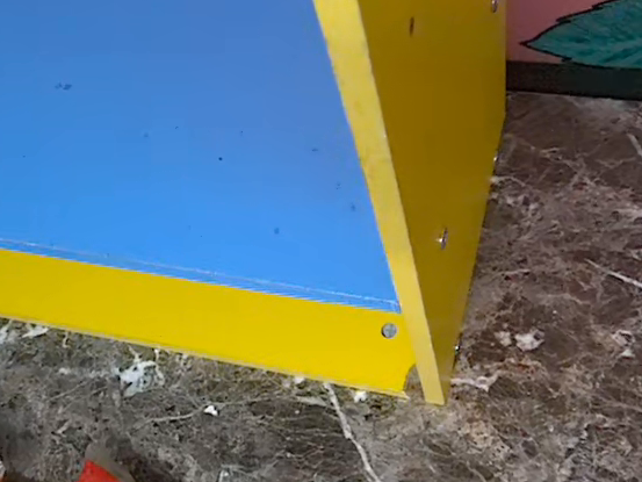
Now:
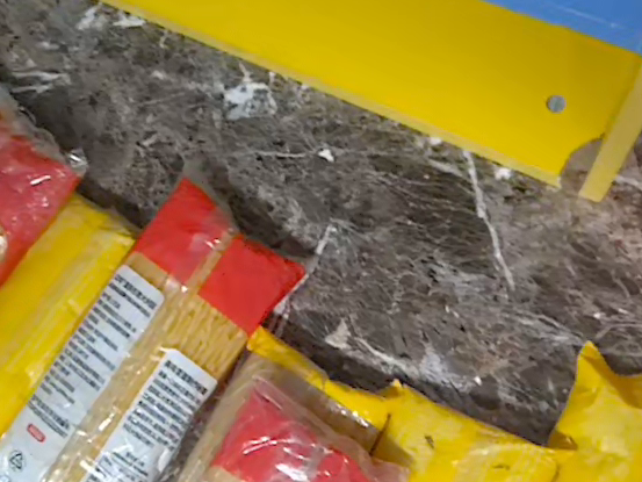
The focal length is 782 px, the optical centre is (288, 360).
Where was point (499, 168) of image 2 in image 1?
[356, 392]
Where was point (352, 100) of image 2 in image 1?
[225, 360]
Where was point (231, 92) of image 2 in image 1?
[125, 373]
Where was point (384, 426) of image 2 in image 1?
out of view
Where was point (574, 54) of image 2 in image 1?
hidden
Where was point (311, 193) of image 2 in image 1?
[203, 446]
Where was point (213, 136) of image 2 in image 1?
[115, 414]
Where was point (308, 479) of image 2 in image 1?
out of view
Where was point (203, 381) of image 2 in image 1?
out of view
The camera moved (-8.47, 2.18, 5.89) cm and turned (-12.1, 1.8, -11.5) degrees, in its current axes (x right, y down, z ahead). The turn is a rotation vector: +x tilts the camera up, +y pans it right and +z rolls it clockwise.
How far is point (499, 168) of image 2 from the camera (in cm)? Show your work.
In image 1: (356, 392)
Lens distortion: small, but non-square pixels can throw off triangulation
Depth by eye ≈ 44.1 cm
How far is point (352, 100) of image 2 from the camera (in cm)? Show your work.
In image 1: (225, 360)
Lens distortion: small, but non-square pixels can throw off triangulation
Depth by eye ≈ 45.7 cm
